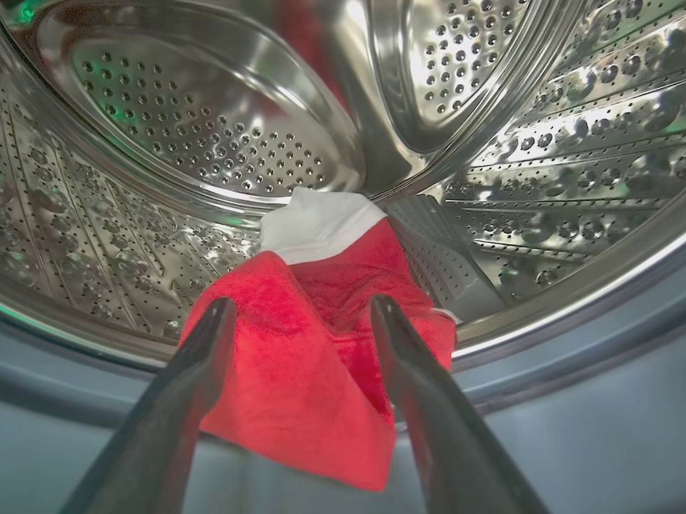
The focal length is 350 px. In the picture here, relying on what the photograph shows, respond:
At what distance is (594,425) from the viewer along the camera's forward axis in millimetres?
128

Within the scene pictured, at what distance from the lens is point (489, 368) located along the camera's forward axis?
5.87 inches

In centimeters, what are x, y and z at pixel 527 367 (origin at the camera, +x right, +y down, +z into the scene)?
(7.4, 4.5, 14.6)

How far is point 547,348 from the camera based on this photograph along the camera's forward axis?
0.146 metres

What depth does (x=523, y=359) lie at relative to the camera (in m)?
0.147

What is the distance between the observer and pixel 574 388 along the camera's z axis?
0.453 ft

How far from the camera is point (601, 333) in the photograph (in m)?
0.142

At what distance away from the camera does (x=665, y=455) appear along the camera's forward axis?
0.118 m

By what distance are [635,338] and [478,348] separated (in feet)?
0.181

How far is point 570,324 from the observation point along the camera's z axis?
146 millimetres

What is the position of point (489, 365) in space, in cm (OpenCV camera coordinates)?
(6.0, 4.5, 14.9)

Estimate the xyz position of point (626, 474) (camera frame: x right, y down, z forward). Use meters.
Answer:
(0.094, 0.072, 0.118)

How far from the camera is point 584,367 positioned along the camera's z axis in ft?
0.461
